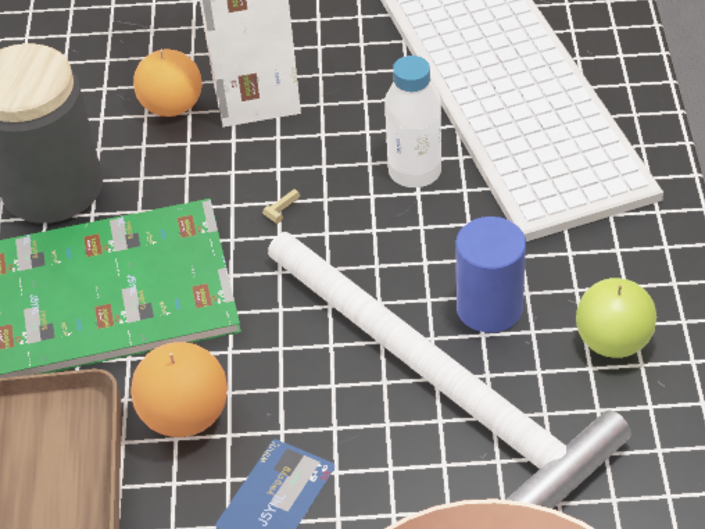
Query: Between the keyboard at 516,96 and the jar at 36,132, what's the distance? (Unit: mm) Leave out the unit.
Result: 422
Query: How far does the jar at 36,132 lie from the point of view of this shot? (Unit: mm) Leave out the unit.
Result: 1217
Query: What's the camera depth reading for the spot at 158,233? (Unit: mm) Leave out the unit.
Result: 1270
